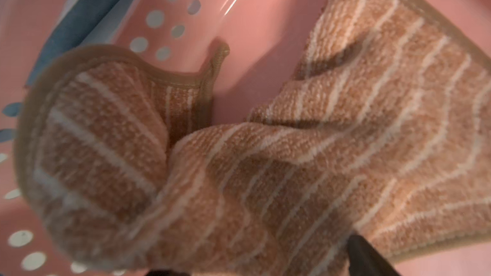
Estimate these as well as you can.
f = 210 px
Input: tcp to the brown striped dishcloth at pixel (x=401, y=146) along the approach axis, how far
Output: 0.2 inches
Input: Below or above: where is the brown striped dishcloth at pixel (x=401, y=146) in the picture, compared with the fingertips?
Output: above
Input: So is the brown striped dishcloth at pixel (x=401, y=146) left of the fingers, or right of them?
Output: right
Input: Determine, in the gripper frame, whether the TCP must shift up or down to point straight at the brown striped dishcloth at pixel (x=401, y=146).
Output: up
